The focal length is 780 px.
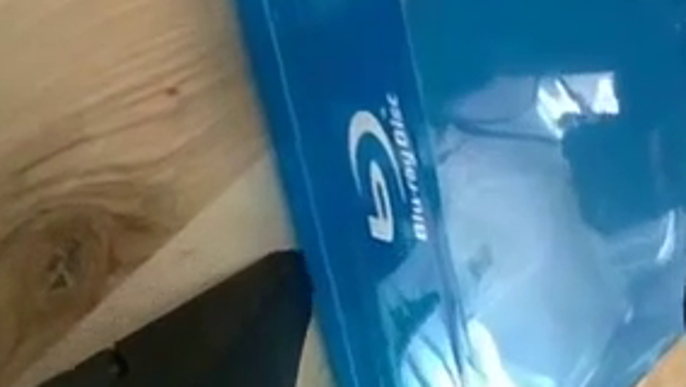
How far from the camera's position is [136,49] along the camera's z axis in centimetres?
8.6

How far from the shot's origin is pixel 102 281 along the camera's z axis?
0.087m

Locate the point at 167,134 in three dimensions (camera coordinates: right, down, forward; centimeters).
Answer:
(-1.9, -0.7, 9.0)

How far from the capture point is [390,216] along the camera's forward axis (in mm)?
105

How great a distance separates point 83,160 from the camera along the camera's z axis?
0.274 feet

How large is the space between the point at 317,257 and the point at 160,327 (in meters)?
0.026

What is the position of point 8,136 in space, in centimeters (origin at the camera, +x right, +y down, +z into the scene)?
(-3.2, -0.6, 7.9)

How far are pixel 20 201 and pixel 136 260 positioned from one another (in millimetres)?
14

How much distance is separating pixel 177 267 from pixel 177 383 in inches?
0.91

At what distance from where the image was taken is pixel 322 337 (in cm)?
11.0

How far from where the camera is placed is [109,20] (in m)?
0.083

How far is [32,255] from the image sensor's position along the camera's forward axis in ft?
0.269

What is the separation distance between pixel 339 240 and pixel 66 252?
33mm

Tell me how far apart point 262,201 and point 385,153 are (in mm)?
17

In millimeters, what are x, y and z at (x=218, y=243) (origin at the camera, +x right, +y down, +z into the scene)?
(-14, 6, 96)

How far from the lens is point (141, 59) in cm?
8.6

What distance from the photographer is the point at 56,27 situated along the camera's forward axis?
0.263 ft
